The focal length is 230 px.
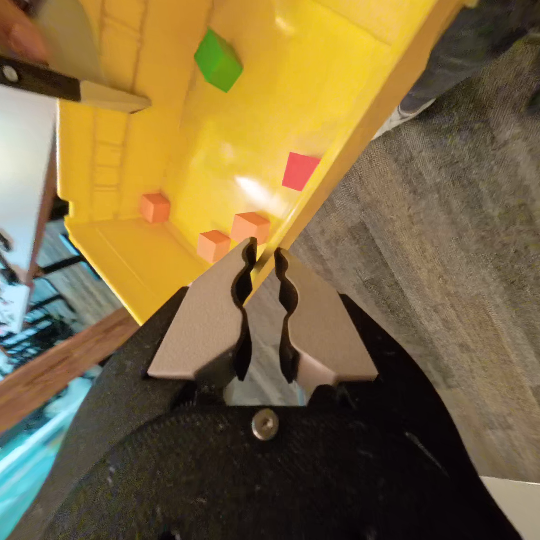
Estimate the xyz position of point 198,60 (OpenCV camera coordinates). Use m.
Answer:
(-0.061, -0.178, 0.192)

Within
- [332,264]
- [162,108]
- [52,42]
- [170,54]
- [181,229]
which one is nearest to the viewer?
[52,42]

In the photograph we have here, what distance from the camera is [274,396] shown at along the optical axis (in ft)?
6.257

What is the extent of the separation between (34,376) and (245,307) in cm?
105.5

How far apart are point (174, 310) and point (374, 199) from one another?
3.352 ft

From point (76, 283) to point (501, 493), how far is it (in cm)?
401.1

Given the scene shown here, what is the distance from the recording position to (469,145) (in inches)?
29.42

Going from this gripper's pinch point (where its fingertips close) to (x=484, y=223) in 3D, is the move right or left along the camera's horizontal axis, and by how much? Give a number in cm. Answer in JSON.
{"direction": "right", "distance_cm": 77.9}

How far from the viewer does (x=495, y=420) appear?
1146 mm

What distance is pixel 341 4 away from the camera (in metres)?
0.147

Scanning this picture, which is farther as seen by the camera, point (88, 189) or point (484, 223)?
point (484, 223)

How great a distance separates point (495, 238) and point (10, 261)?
6.547 ft

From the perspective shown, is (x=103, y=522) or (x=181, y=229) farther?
(x=181, y=229)

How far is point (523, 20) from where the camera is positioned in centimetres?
26.2

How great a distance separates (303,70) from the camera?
17.1 cm

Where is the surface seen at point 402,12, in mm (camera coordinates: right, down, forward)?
(75, -146, 128)

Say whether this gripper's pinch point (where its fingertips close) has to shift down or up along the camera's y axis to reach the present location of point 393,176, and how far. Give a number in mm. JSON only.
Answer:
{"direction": "up", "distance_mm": 347}

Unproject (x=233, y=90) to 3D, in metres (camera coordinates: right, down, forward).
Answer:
(-0.033, -0.163, 0.205)

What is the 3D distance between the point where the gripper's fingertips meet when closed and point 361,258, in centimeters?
101.8

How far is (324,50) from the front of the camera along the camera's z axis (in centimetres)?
16.0

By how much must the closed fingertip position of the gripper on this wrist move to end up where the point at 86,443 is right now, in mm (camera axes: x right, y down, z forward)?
(-41, 53, -102)

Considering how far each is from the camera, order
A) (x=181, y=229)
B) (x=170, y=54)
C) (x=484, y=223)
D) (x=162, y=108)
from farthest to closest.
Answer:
(x=484, y=223)
(x=181, y=229)
(x=162, y=108)
(x=170, y=54)

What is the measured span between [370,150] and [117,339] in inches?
61.14

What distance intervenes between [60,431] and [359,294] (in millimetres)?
5780

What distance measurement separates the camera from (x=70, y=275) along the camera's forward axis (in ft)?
8.603

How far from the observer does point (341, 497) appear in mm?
40
